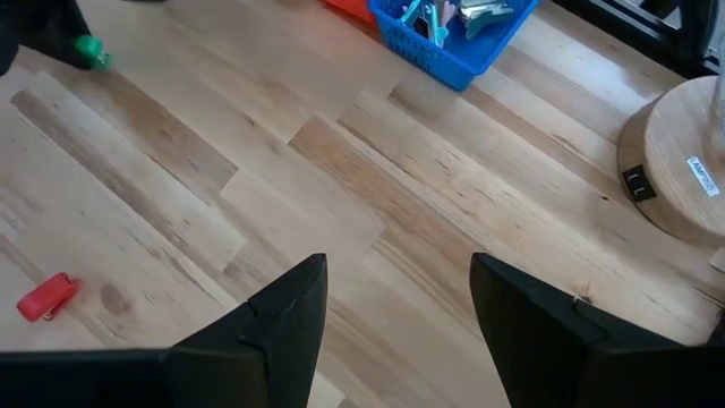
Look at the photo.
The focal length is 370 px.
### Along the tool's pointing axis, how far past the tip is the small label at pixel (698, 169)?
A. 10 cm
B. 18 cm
B. 18 cm

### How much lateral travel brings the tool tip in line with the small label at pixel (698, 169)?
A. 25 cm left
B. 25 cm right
B. 25 cm right

